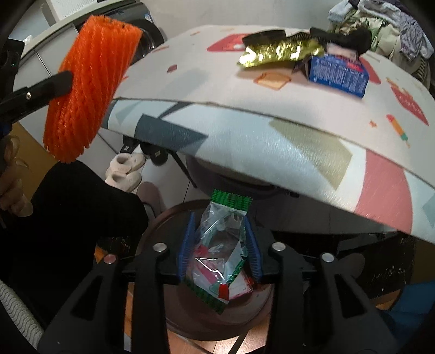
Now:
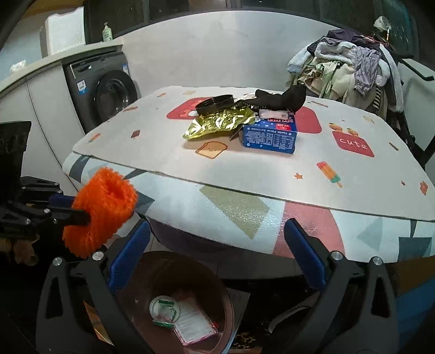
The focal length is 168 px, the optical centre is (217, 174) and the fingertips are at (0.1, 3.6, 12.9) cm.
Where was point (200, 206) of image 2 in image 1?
[272, 144]
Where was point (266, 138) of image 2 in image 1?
[336, 75]
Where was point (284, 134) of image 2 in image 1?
[356, 75]
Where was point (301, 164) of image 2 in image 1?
[372, 112]
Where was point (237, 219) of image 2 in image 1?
[320, 163]
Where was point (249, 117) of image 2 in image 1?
[317, 49]
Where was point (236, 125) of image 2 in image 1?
[302, 55]
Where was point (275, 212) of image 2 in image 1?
[358, 160]
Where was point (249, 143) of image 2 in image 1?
[316, 78]
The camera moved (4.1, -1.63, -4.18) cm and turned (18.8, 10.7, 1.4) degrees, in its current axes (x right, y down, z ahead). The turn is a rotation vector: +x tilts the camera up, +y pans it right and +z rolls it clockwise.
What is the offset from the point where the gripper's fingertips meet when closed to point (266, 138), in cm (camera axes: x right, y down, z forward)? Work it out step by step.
In image 1: (336, 75)
Lens distortion: too large to triangulate
Estimated depth: about 24.1 cm
Right of the camera: about 7.3 cm
Down from the camera: about -5.5 cm
From the fingertips = (right, down, depth) - fingertips = (7.3, -5.5, 24.1) - (0.1, 3.6, 12.9) = (7.2, -9.1, 11.2) cm
Would closing now pinch that exact spot? no
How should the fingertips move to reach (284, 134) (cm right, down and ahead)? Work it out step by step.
In image 1: (356, 75)
Lens distortion: too large to triangulate
Estimated depth: about 22.6 cm
Right of the camera: about 9.7 cm
Down from the camera: about -5.8 cm
From the fingertips = (right, down, depth) - fingertips = (9.7, -5.8, 22.6) - (0.1, 3.6, 12.9) = (9.6, -9.4, 9.7) cm
Would closing now pinch that exact spot? no
